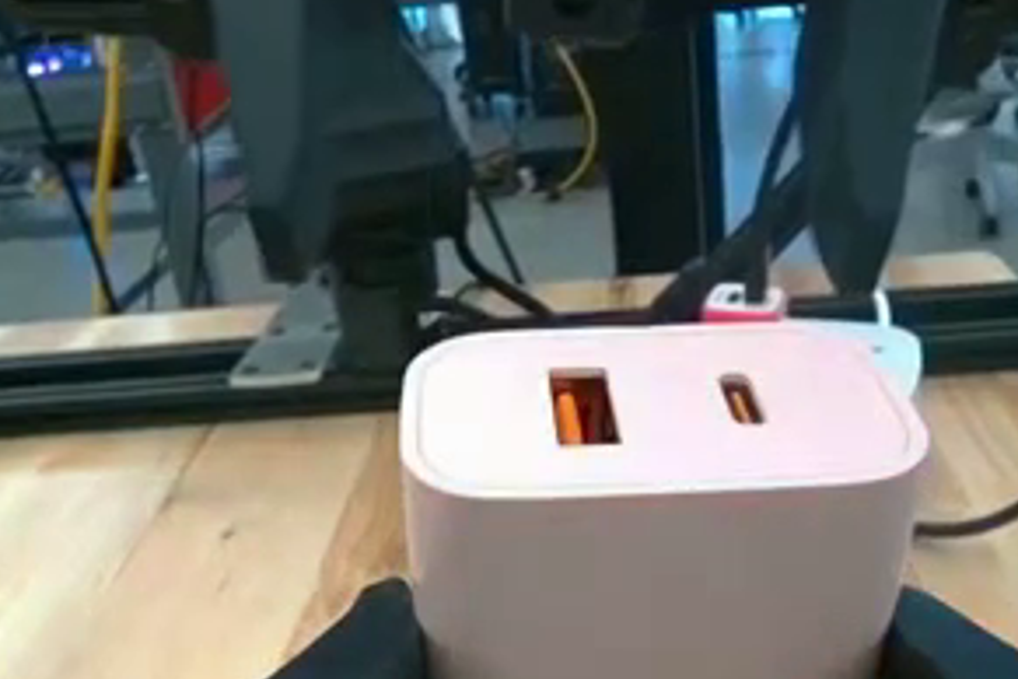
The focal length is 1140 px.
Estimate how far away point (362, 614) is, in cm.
9.8
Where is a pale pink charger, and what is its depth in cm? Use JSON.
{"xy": [662, 596], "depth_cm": 9.2}
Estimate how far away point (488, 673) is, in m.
0.095
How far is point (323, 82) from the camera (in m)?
0.126
